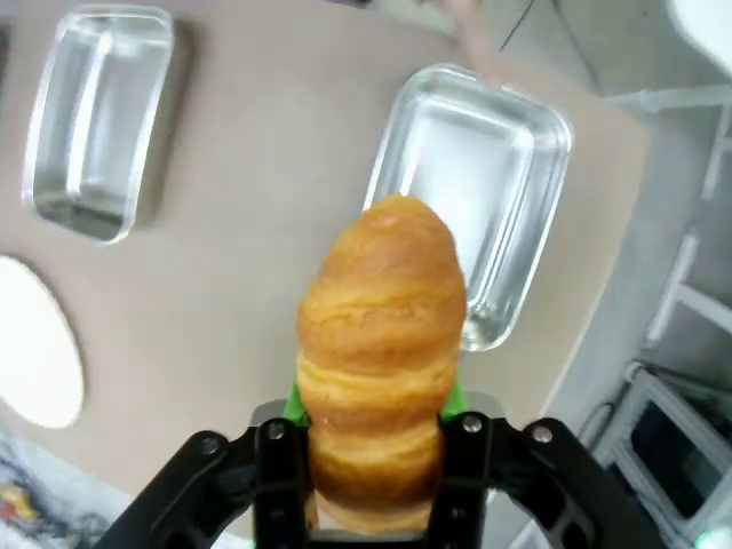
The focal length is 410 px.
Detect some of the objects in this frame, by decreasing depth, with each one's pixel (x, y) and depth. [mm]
white metal frame: [676, 291]; 1147 mm
white metal frame: [666, 390]; 1067 mm
white round plate: [41, 370]; 385 mm
silver metal tray: [95, 156]; 319 mm
silver metal tray: [492, 165]; 312 mm

